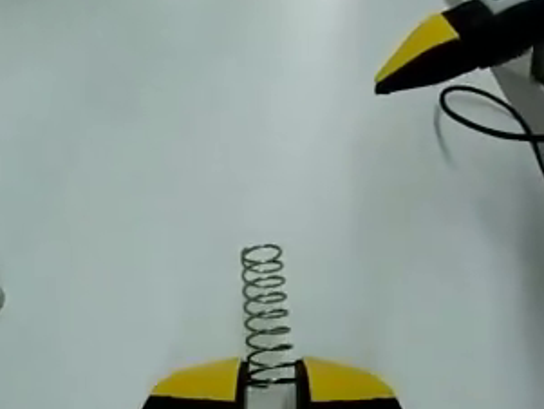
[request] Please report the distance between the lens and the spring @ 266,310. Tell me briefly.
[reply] Estimated at 15.5 centimetres.
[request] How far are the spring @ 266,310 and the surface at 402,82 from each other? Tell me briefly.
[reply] ~11.8 centimetres
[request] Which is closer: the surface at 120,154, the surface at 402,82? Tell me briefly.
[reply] The surface at 402,82 is nearer.
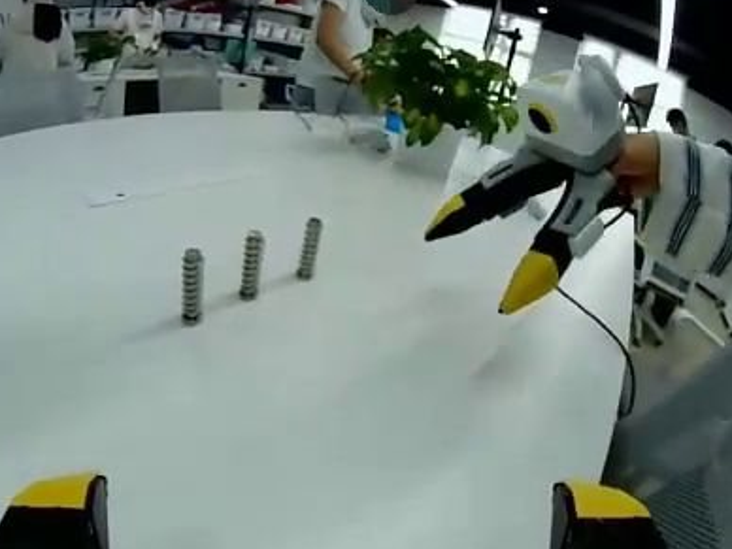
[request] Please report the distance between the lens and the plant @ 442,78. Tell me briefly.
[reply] Estimated at 75.0 centimetres.
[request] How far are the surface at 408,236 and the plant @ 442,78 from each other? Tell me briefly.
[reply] ~43.5 centimetres
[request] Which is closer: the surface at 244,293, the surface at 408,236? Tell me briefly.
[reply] The surface at 244,293 is nearer.
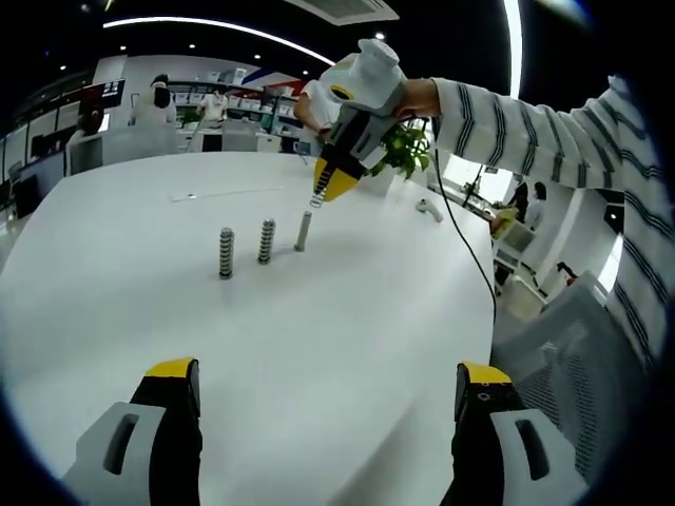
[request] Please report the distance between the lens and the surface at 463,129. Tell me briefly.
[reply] Estimated at 19.8 centimetres.
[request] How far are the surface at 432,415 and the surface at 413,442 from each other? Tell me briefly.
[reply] ~3.5 centimetres
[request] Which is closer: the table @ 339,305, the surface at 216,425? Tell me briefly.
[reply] The surface at 216,425 is nearer.
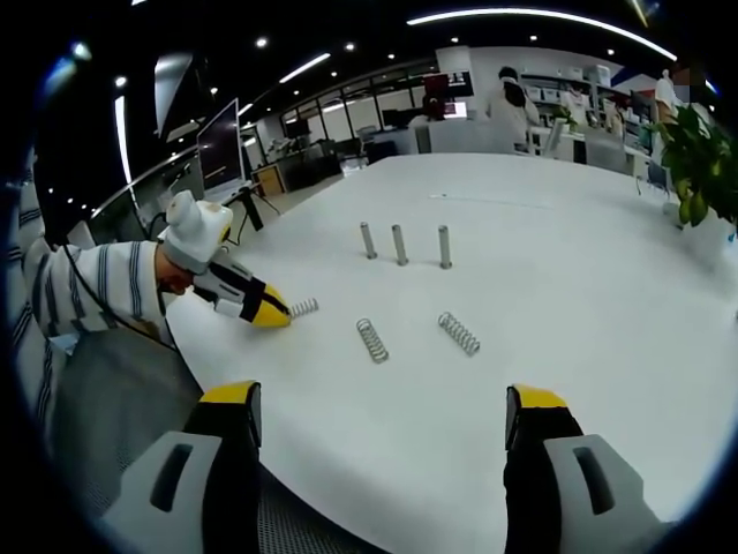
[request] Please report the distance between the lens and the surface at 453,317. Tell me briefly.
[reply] Estimated at 23.8 centimetres.
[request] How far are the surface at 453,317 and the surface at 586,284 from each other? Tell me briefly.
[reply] ~19.3 centimetres
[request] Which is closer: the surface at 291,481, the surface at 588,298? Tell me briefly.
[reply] The surface at 291,481 is nearer.
